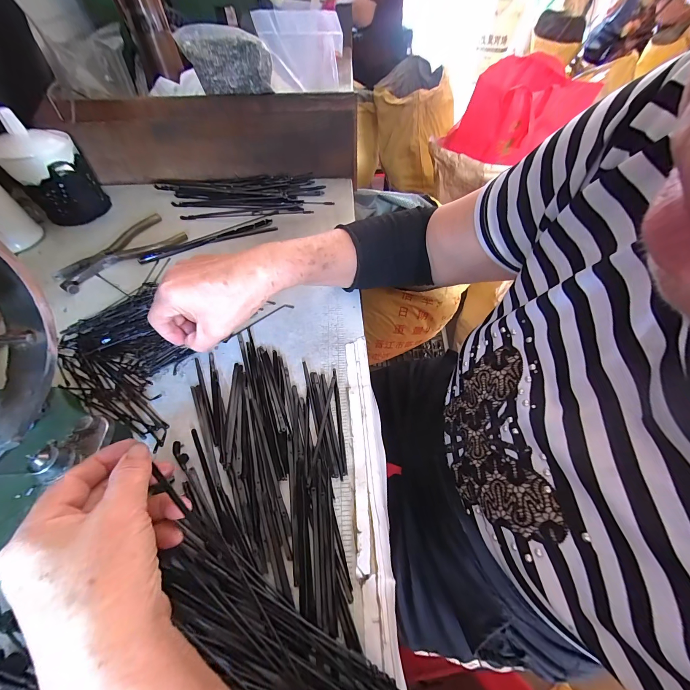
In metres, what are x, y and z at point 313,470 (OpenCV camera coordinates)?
(-0.025, 0.100, 0.236)

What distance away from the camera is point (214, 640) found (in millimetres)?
177

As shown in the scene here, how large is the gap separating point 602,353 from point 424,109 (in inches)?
55.70

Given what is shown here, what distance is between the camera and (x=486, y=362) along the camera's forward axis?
0.249 meters

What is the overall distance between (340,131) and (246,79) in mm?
150

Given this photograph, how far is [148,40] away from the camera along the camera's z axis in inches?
19.06

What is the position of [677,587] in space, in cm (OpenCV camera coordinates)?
(14.1, 10.2, 12.5)

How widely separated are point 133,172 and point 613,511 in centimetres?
71.8

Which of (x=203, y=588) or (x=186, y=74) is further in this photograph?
(x=186, y=74)

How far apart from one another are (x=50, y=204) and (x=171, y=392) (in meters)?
0.367

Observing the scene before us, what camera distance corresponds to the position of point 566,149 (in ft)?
0.649

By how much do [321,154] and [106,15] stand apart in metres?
0.557

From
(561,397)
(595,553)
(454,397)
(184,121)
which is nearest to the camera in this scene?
(595,553)

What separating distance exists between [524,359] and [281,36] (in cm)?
53.6

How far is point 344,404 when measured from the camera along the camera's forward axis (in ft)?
0.901

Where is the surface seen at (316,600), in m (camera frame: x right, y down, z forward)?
(-0.018, 0.168, 0.194)

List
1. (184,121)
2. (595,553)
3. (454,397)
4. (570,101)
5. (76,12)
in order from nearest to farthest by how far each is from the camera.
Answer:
(595,553) → (454,397) → (184,121) → (76,12) → (570,101)

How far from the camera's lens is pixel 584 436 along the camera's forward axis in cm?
17.0

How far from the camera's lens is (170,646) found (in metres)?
0.132

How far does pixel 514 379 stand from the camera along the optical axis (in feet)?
0.727

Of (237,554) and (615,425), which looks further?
(237,554)

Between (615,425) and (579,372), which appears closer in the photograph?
(615,425)

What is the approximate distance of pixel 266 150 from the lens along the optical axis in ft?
1.633
